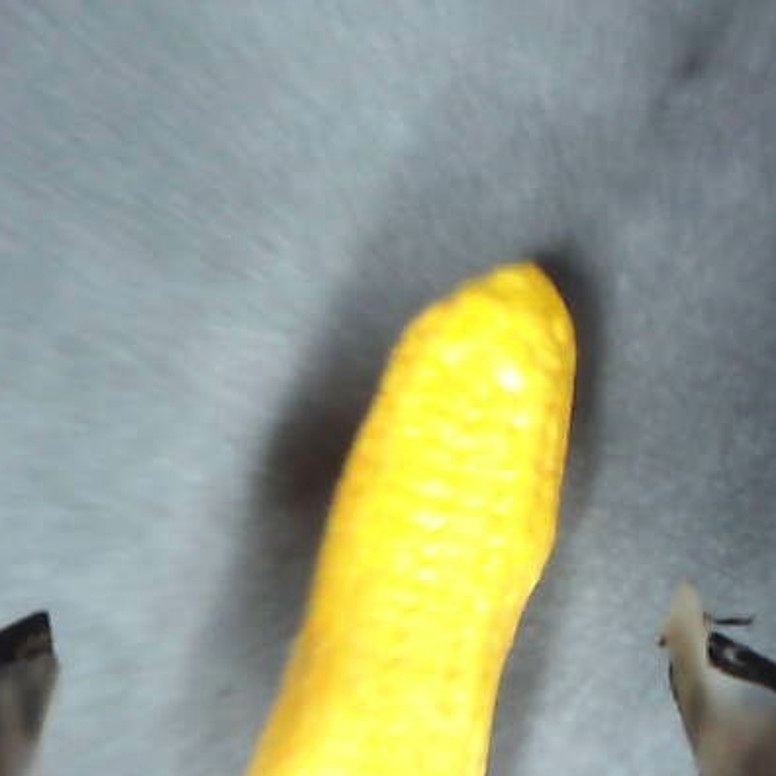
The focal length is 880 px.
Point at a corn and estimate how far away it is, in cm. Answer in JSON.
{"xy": [426, 590], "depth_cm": 14.0}
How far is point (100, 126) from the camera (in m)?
0.173
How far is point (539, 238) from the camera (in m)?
0.169
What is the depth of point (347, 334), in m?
0.172
